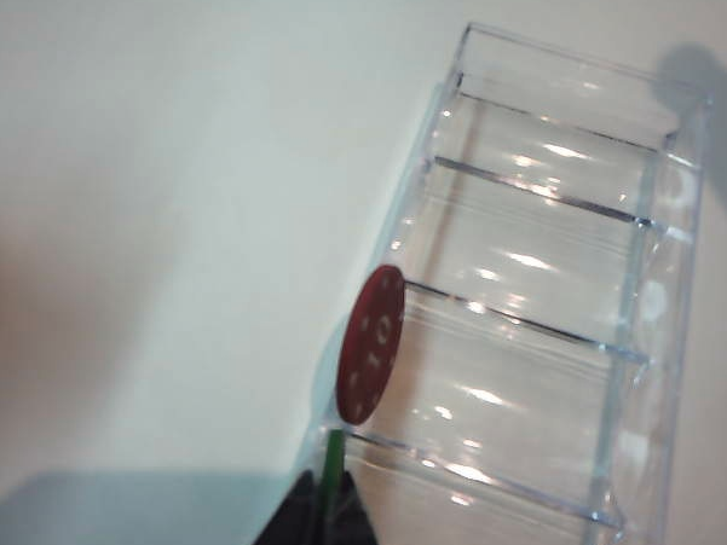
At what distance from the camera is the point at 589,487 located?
0.138 m

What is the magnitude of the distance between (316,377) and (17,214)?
0.332 feet

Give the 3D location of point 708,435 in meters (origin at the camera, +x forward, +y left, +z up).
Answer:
(0.144, -0.091, -0.043)

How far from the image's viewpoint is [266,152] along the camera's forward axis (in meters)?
0.175

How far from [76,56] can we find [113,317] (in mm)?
96

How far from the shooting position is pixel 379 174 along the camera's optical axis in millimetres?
173

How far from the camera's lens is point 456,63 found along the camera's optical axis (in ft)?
0.627

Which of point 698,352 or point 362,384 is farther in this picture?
point 698,352

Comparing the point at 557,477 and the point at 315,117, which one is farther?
the point at 315,117

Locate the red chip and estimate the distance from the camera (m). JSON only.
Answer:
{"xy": [371, 345], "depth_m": 0.122}

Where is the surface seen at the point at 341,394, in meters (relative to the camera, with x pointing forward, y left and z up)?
(0.114, 0.004, -0.025)

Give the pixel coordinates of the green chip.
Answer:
(330, 465)

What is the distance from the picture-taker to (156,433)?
14.1 centimetres

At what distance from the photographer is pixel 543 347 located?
0.152 m

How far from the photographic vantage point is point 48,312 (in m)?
0.153

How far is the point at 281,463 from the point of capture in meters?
0.139

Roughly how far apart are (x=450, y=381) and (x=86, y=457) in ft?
0.309

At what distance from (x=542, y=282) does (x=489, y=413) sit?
0.042 m

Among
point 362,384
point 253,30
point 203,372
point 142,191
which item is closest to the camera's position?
point 362,384
